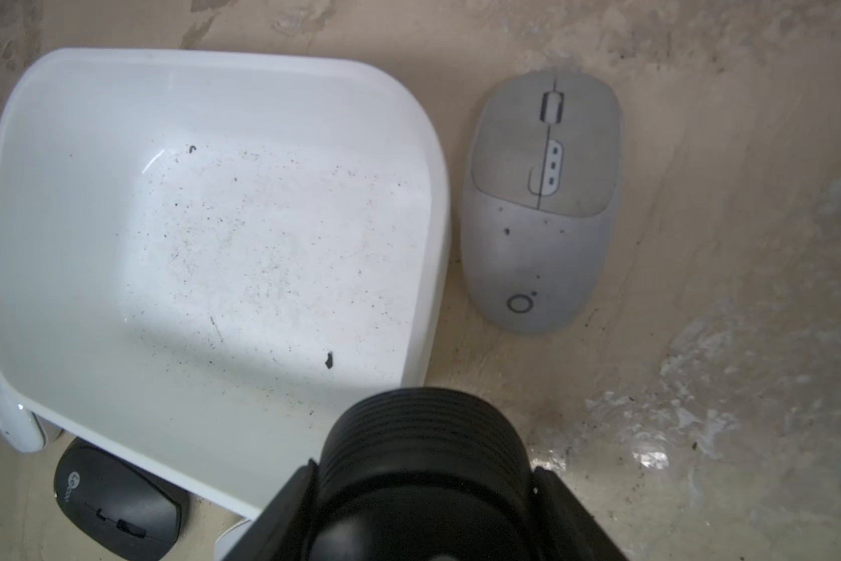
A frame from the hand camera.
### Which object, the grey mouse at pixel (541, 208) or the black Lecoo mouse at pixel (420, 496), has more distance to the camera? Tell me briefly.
The grey mouse sits farther back.

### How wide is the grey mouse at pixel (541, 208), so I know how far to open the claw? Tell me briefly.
It measures about 2.4 inches.

